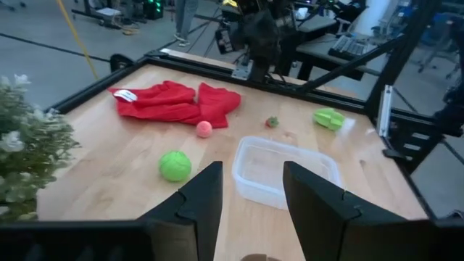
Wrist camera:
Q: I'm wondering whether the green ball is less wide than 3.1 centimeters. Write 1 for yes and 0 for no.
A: 0
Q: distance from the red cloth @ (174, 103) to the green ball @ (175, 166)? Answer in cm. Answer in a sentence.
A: Going straight from the red cloth to the green ball covers 21.9 centimeters.
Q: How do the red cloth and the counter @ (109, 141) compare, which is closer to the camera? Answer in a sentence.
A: Depth-wise, of the red cloth and the counter, the nearer is the counter.
